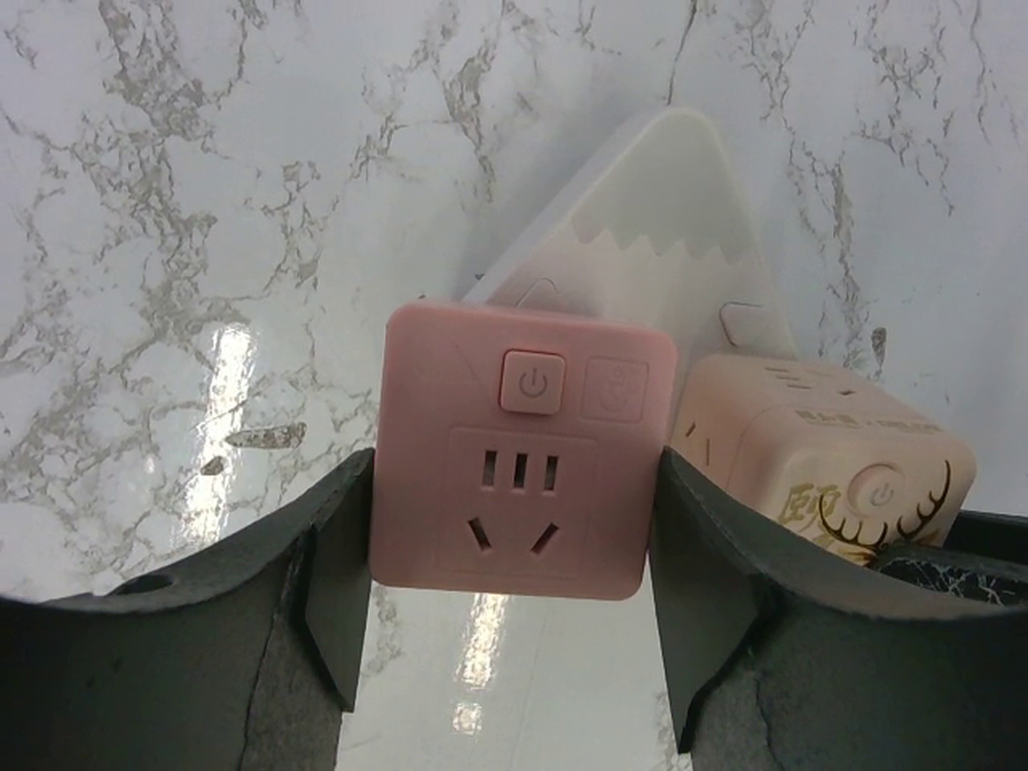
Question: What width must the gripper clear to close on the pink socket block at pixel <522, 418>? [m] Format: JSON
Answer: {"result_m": 0.057}

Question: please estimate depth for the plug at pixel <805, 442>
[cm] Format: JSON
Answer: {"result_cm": 14.5}

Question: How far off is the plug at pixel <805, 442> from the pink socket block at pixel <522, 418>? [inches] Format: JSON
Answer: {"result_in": 2.7}

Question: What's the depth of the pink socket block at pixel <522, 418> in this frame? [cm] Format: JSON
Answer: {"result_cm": 12.6}

